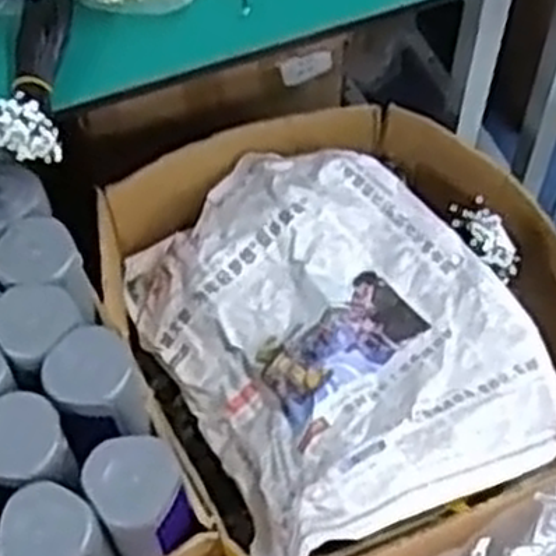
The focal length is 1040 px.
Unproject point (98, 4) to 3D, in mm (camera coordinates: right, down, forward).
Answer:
(-178, -271, 1030)

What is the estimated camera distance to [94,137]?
1348 millimetres

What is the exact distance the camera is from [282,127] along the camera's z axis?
1.295 meters

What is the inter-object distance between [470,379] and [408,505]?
16.2 cm

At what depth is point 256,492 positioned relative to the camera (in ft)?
3.548

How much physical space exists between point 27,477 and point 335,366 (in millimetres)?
338

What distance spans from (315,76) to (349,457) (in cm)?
62.9

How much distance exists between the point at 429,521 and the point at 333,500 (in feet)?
0.352

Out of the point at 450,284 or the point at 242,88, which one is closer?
the point at 450,284

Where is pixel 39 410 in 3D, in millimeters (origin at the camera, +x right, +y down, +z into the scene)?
(-212, 118, 940)

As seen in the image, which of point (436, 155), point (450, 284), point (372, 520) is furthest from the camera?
point (436, 155)

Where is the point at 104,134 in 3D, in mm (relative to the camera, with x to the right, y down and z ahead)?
(-224, -185, 1345)

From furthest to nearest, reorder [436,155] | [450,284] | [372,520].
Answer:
[436,155], [450,284], [372,520]

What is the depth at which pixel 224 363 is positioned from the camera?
1176mm

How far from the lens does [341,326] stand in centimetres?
111.8

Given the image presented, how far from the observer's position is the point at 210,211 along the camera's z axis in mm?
1273

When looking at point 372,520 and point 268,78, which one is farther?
point 268,78

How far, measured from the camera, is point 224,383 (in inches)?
46.23

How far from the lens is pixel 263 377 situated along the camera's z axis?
1141 millimetres

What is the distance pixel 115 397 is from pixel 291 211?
355 mm

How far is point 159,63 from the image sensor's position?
3.305 feet

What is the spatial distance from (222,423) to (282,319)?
0.437ft
